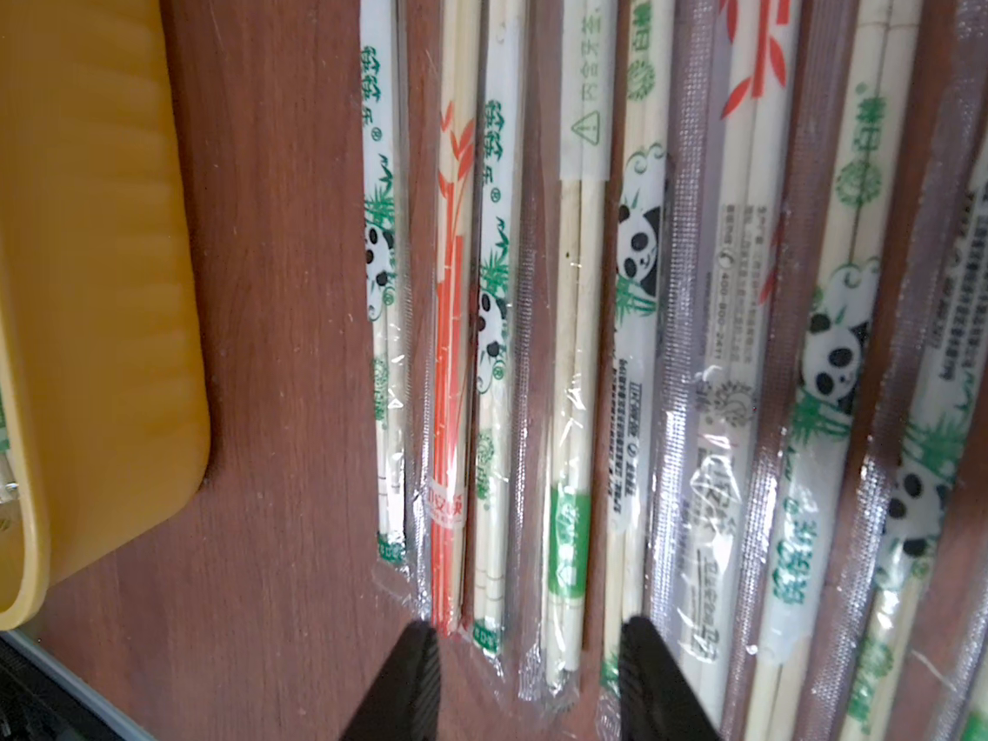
The TCP reaches the yellow storage box at x=87, y=191 after a tool-frame translation of 131 millimetres left, 46 millimetres up and 101 millimetres forward.
